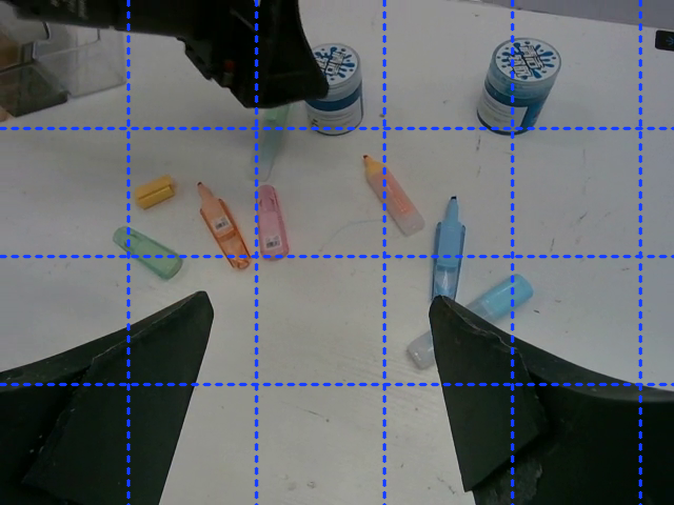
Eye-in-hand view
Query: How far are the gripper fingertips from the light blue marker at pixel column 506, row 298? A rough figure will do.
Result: 25 centimeters.
